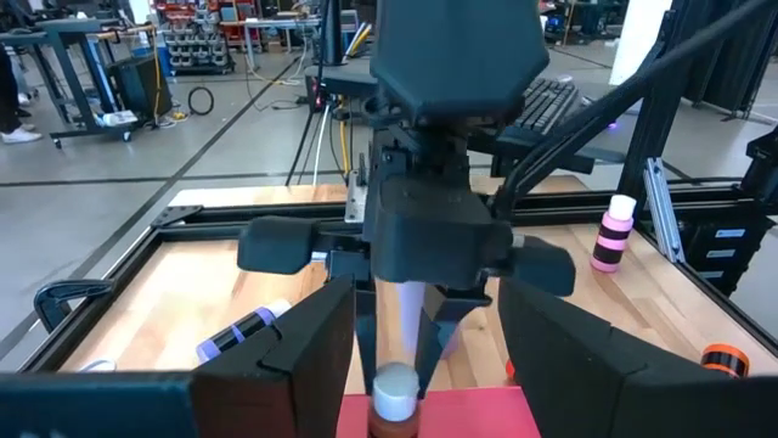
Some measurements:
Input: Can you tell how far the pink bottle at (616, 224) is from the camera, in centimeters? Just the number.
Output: 48.0
